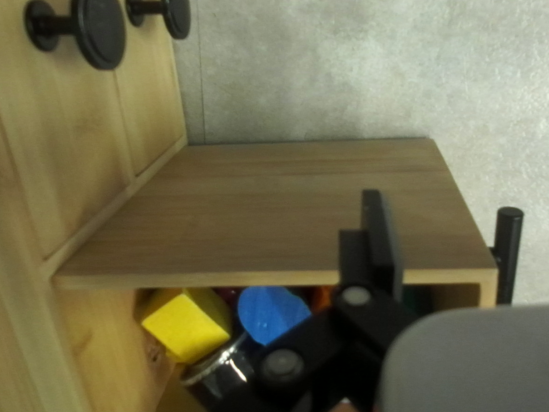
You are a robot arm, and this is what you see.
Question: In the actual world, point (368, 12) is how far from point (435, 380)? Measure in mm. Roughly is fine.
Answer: 246

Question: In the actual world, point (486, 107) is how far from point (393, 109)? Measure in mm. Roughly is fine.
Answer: 56

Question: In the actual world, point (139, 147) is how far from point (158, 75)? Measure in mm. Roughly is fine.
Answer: 50

